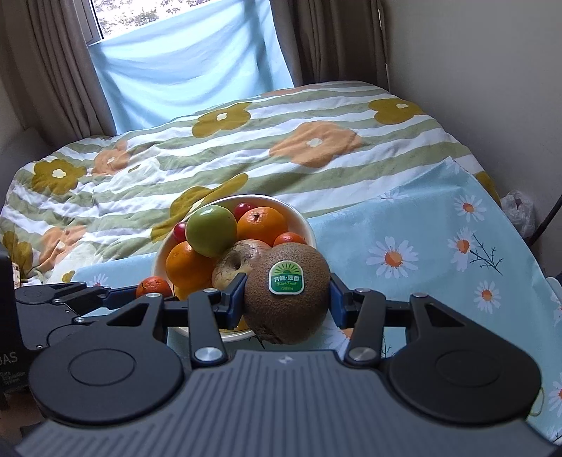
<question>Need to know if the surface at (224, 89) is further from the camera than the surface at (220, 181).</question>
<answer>yes</answer>
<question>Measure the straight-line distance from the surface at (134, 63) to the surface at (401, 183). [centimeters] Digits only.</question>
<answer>153.5</answer>
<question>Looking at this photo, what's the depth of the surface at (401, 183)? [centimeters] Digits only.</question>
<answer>61.0</answer>
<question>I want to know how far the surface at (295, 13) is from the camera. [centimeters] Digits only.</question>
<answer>105.9</answer>
